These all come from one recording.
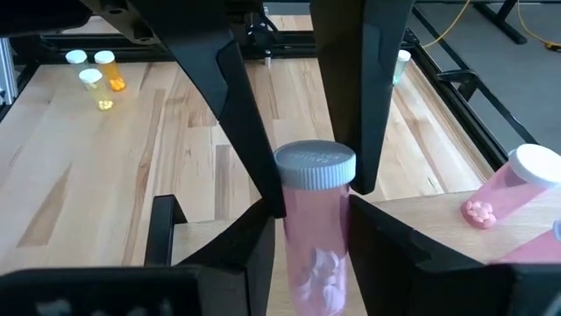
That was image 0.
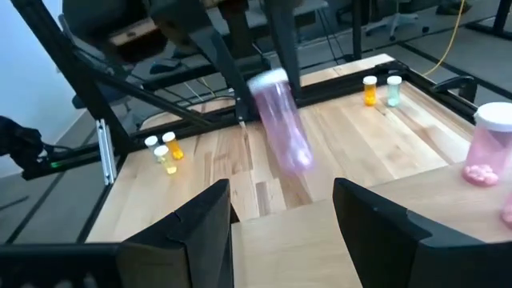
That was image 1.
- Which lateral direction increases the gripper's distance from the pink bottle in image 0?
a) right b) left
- b
